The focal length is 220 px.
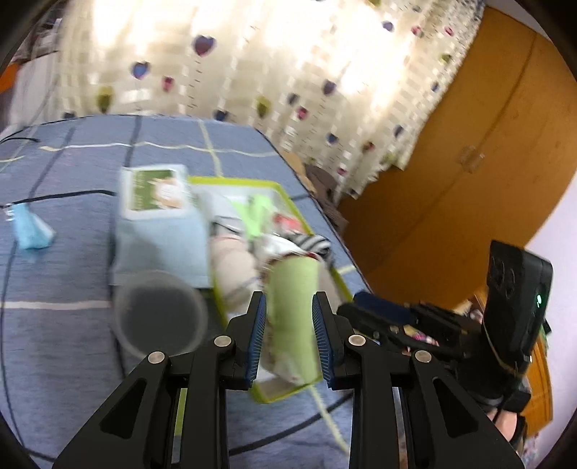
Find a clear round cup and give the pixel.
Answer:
(160, 317)

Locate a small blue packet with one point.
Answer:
[30,231]

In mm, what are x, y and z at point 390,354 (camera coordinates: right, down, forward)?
(41, 45, 73)

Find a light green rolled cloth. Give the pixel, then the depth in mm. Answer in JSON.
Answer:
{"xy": [293, 310], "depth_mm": 188}

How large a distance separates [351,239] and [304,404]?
1.023m

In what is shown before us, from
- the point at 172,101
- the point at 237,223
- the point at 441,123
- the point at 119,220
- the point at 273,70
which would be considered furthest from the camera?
the point at 441,123

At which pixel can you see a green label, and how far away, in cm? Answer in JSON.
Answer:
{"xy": [144, 191], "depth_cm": 17.7}

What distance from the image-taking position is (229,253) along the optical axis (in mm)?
209

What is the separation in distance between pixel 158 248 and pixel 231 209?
0.363 ft

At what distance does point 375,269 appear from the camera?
1.046m

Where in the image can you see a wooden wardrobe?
(486, 144)

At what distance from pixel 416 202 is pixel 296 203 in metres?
0.712

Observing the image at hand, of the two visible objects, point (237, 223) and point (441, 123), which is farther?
point (441, 123)

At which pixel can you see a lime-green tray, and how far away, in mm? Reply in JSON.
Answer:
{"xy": [234, 180], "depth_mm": 319}

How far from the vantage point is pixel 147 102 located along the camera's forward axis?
1.291ft

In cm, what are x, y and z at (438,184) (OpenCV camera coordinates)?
(63.1, -24.1, 74.5)

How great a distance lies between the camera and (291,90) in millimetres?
552

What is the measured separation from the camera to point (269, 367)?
178 mm

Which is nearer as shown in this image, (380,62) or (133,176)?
(133,176)

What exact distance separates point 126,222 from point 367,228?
3.425 feet

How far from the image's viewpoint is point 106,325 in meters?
0.141

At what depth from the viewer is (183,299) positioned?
0.487 feet

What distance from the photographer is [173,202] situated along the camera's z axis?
182mm
